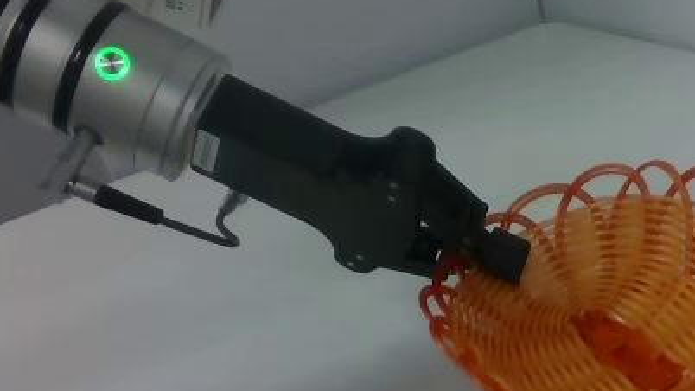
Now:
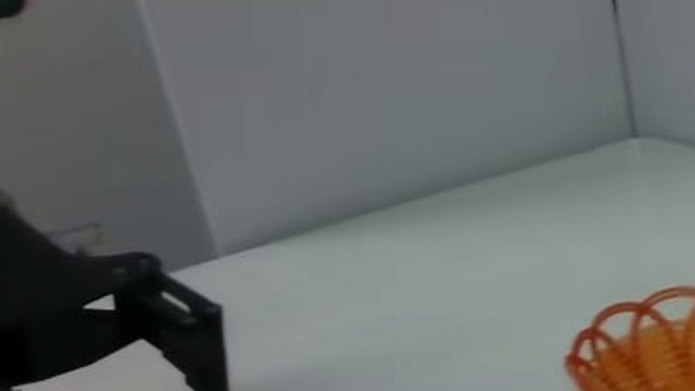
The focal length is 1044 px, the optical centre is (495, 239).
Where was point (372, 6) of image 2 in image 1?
out of view
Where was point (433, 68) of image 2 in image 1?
out of view
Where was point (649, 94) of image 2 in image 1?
out of view
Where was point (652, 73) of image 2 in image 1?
out of view
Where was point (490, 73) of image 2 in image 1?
out of view
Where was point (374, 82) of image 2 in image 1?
out of view
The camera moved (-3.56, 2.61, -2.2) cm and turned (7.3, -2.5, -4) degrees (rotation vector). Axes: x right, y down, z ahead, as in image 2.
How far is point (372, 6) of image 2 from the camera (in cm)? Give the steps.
Same point in image 1: out of view, so can't triangulate
Estimated depth ~ 84.0 cm
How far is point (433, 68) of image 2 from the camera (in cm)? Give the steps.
Same point in image 1: out of view, so can't triangulate
Estimated depth ~ 87.0 cm
